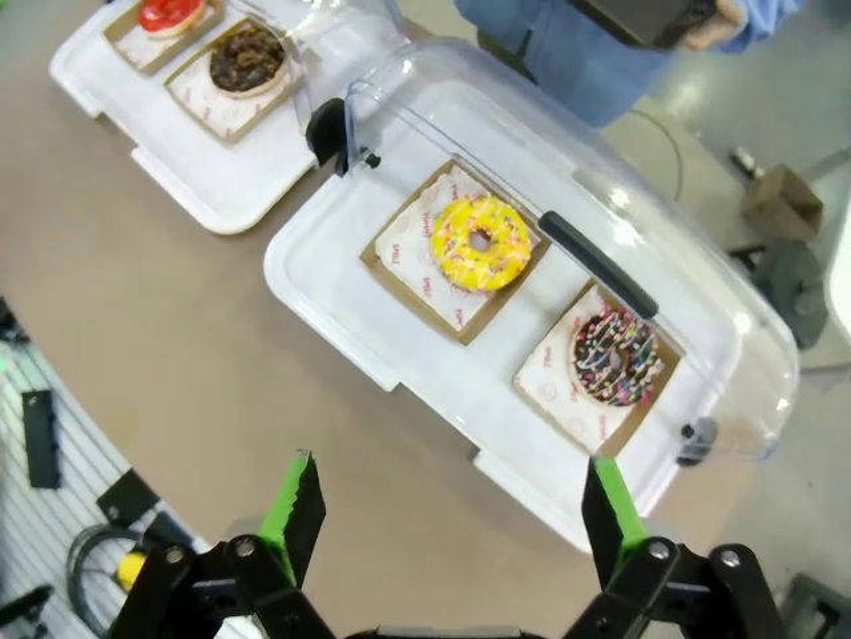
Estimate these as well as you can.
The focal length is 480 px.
Operator: Ignore everything else; how wide is the yellow donut near (488,269)? Round it. Answer in a sentence.
Robot: The breadth of the yellow donut near (488,269) is about 9cm.
